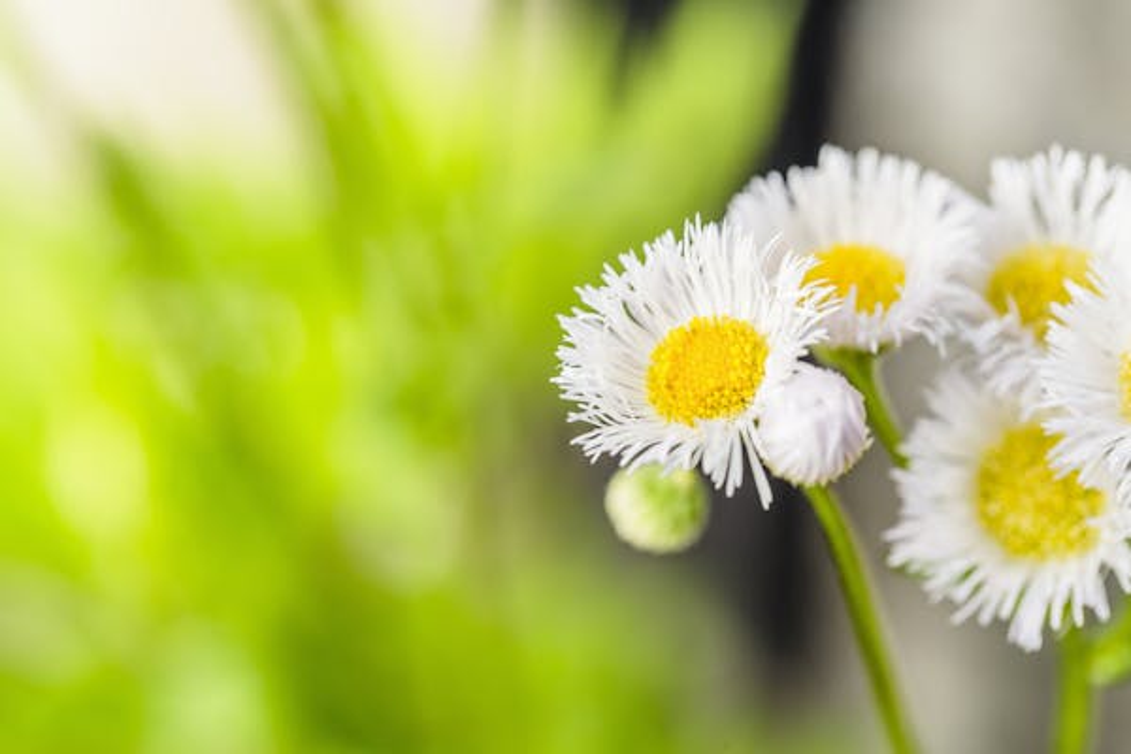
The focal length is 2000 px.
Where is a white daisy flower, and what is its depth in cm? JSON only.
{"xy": [687, 353], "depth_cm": 13.0}
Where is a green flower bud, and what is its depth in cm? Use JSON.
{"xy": [656, 508], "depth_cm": 15.7}
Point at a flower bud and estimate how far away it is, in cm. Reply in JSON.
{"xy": [813, 426], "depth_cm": 12.1}
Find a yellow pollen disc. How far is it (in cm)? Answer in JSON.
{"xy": [1033, 500], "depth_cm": 14.3}
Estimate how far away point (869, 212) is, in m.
0.142
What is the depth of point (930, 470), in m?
0.141
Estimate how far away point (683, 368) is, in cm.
12.9
